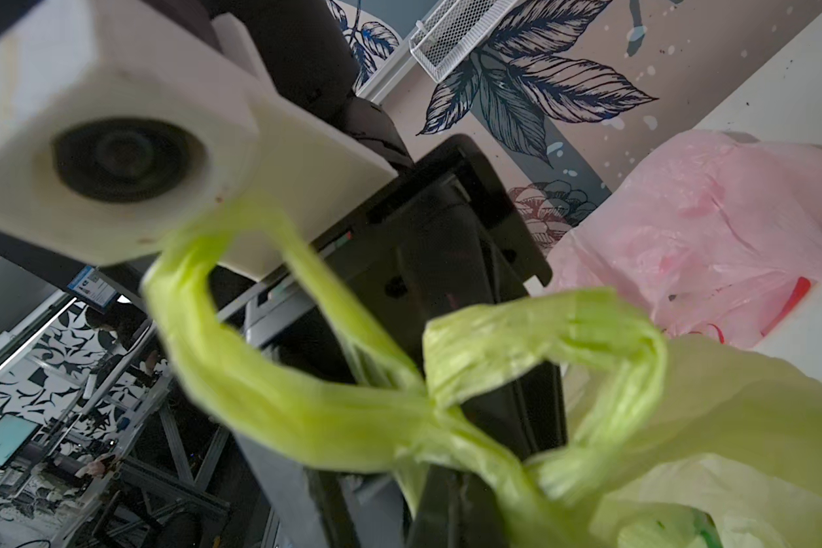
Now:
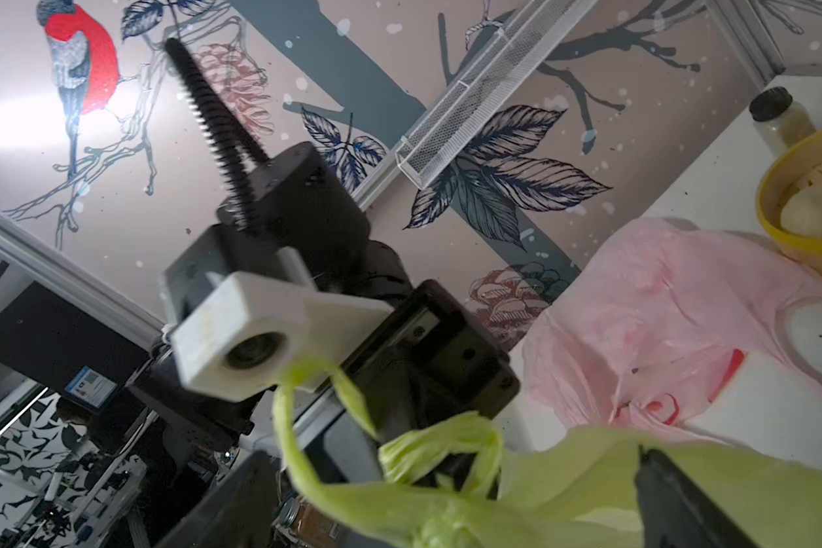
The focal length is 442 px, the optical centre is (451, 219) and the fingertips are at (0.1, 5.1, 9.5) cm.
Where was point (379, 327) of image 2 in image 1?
[374, 195]
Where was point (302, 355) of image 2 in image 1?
[236, 200]
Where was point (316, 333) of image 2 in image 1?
[269, 164]
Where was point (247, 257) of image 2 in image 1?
out of view
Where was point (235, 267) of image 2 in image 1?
out of view
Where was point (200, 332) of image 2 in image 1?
out of view
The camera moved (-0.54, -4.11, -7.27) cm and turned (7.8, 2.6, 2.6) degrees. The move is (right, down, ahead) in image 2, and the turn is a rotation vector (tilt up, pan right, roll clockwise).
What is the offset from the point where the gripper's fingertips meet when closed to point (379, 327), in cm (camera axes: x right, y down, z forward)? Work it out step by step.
In image 1: (374, 195)
Lens distortion: small, but non-square pixels can throw off triangulation
Depth by eye ≈ 20.5 cm
Right of the camera ≈ -3.4 cm
Down from the camera ≈ 4.7 cm
Offset = (right, down, depth) - fingertips = (-3.4, 4.7, 20.5) - (0.1, 5.1, 9.5) = (-3.5, -0.4, 11.0) cm
Between the fingers? no
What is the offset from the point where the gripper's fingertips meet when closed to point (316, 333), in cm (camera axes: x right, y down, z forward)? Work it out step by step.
In image 1: (269, 164)
Lens distortion: small
Corrected for the turn = (269, 164) rotated by (-7.8, -2.6, -2.6) degrees = (245, 233)
Shift in y = 233 - 333 = -100 px
Pixels from centre = 233 - 219 = 14 px
Depth = (focal length × move down - pixels from centre × move ahead) / shift = (442 × (-4.11) - 14 × (-7.27)) / (-100) = (-1816.62 - (-101.78)) / (-100) = -1714.84 / (-100) = 17.1 cm
Right of the camera ≈ -5.3 cm
Down from the camera ≈ 4.2 cm
Offset = (right, down, depth) - fingertips = (-5.3, 4.2, 17.1) - (0.1, 5.1, 9.5) = (-5.4, -0.9, 7.6) cm
Between the fingers? no
